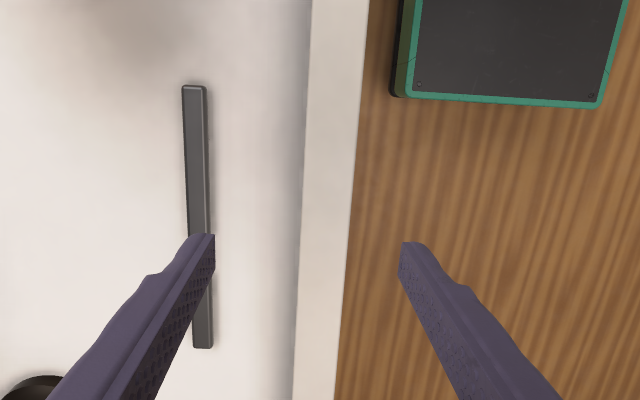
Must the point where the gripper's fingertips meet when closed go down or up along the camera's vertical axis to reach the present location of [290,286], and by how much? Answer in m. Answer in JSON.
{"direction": "down", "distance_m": 0.042}

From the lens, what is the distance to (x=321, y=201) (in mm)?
225

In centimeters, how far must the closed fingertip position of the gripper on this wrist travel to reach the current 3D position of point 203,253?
4.6

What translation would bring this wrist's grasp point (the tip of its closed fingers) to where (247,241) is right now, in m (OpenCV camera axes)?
(-0.049, 0.007, 0.113)

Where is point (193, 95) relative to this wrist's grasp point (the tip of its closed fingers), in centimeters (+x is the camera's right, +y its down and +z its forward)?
(-7.6, -9.1, 7.6)

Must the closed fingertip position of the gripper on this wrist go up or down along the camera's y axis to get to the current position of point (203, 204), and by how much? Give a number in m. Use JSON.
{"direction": "up", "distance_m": 0.021}

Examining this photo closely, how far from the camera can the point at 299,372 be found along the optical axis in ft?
0.853

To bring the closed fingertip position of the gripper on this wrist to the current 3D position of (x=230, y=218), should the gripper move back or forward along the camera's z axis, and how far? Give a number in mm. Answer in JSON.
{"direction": "forward", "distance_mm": 108}

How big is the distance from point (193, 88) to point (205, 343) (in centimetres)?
19.1

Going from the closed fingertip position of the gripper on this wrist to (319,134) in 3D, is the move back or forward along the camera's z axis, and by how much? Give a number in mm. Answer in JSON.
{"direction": "forward", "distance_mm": 47}

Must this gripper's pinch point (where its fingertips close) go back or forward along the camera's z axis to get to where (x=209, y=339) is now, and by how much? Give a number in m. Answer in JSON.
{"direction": "forward", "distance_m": 0.128}

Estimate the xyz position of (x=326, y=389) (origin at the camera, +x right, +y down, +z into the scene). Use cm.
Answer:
(0.5, 13.3, 26.4)

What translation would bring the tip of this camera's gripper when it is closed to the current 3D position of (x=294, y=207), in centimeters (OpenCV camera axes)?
(-1.3, -1.9, 10.7)

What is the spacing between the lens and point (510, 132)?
3.286ft

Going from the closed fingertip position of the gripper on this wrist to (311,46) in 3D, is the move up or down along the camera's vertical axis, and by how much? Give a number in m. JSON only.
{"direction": "up", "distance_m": 0.106}

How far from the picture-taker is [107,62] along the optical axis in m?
0.243

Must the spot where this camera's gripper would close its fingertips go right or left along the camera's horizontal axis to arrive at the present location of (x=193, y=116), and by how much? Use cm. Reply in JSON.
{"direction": "left", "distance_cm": 7.7}

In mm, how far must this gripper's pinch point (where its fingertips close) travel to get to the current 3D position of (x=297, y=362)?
126
